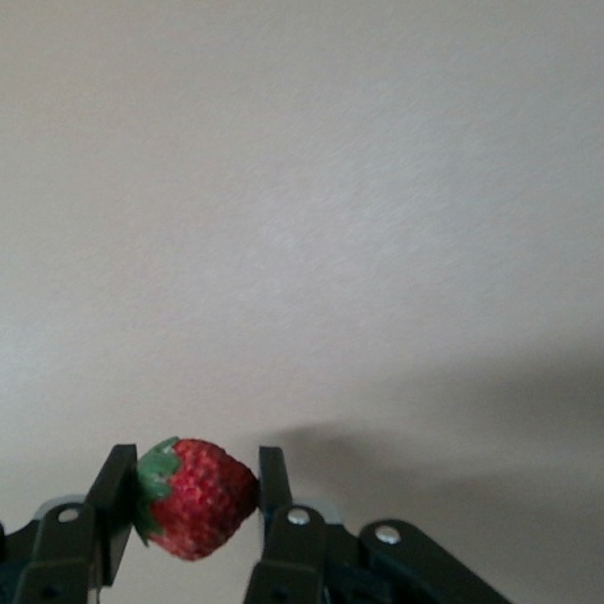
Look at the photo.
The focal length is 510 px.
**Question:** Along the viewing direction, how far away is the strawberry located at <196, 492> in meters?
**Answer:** approx. 0.137 meters

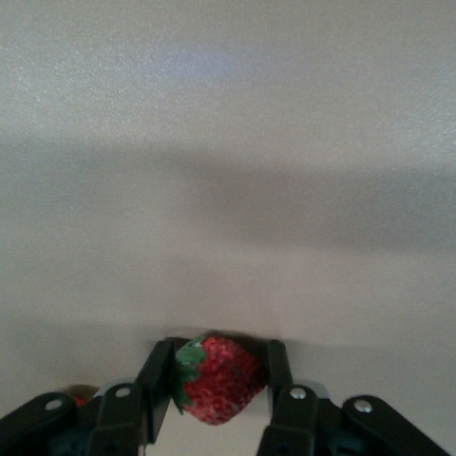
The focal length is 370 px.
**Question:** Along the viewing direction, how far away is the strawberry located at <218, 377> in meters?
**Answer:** approx. 0.140 meters

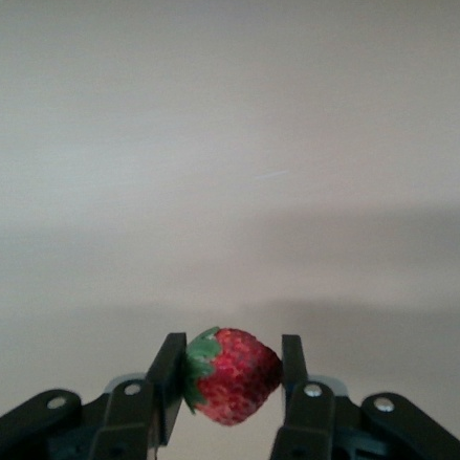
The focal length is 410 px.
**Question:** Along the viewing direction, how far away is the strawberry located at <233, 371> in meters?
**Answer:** approx. 0.137 meters

